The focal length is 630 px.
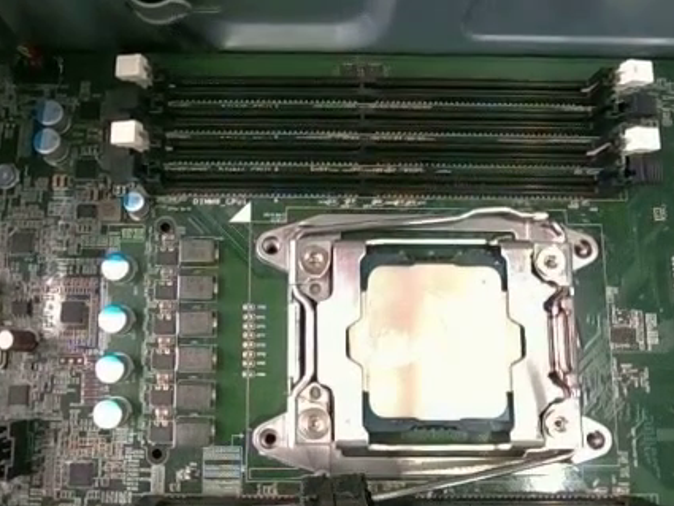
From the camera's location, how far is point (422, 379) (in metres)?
0.177

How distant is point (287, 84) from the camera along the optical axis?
194 mm

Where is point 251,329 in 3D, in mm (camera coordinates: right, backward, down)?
(-25, -183, 22)

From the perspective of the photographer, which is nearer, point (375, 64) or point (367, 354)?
point (367, 354)

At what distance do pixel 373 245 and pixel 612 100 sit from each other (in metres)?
0.082

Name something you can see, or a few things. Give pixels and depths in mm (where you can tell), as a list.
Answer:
- thin wire lever [448,483]
- green motherboard [27,283]: 181 mm

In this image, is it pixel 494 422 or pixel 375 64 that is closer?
pixel 494 422

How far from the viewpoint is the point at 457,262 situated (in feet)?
0.611

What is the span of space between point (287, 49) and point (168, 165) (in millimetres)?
54

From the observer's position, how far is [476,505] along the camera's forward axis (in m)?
0.178

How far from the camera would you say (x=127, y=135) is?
172 mm

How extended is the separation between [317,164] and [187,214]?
0.043 m

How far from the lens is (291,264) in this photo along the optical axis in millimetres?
182

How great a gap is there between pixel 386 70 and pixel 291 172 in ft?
0.147

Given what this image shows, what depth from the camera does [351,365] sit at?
17.8 centimetres

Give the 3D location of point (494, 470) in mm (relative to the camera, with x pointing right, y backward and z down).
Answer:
(44, -180, 61)

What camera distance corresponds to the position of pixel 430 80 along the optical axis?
0.197m
